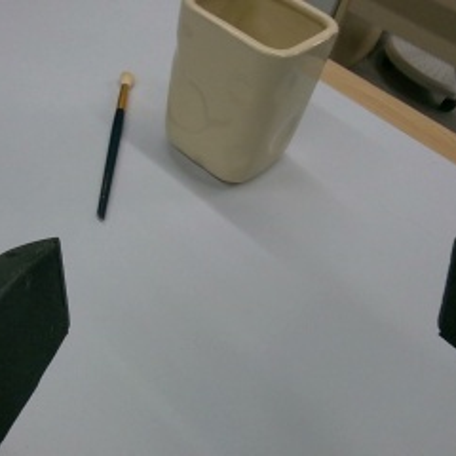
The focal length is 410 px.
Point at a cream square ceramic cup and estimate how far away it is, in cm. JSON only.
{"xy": [246, 88], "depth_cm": 23.6}
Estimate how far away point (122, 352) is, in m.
0.210
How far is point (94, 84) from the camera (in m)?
0.347
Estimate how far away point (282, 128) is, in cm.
27.7
